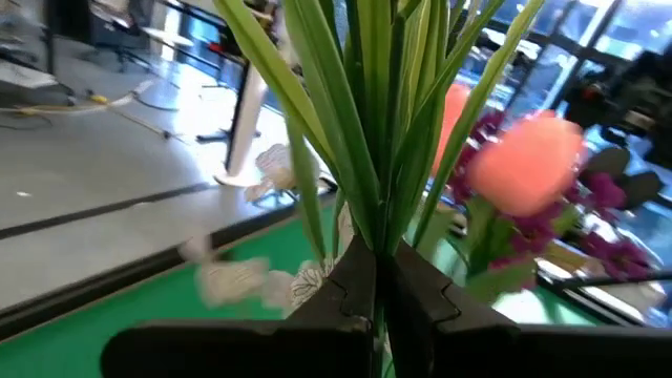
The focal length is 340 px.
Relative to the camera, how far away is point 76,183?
6.134 ft

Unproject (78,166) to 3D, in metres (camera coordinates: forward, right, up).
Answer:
(2.006, -1.558, 0.157)

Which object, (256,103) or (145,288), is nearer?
(145,288)

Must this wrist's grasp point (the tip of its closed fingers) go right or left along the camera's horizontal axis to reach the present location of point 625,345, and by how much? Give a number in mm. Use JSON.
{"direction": "right", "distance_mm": 20}

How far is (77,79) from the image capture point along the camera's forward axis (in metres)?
3.063

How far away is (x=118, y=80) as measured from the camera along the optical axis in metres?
3.401

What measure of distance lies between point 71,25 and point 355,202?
468.9 centimetres

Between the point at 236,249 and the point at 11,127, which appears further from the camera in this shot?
the point at 11,127

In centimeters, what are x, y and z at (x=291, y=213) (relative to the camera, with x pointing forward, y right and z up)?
(66.8, -9.4, -4.1)

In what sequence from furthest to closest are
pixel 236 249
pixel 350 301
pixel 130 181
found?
pixel 130 181 > pixel 236 249 > pixel 350 301

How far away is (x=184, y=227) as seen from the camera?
1.874 meters

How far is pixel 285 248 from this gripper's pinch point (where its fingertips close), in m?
0.480

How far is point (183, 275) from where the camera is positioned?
448mm

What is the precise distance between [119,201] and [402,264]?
218.0 centimetres

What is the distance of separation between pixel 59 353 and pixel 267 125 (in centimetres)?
348.8

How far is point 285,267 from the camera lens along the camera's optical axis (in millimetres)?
531

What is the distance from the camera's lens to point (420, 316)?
0.061 metres

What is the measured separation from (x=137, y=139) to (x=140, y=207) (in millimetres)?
909

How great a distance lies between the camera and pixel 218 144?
2941 mm

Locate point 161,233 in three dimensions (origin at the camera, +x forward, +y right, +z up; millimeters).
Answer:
(1770, -933, -215)

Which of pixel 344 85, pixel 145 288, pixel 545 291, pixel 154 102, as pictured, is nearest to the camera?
pixel 344 85

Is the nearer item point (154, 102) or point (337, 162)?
point (337, 162)

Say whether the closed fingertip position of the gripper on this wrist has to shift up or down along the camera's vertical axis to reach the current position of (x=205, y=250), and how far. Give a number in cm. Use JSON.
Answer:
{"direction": "down", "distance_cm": 6.6}

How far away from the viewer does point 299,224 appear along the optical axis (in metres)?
0.648

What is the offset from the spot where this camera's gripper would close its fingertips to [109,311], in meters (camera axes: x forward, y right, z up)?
(0.259, -0.262, -0.111)

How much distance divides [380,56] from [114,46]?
186.84 inches

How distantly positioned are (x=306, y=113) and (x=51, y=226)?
1.981 m
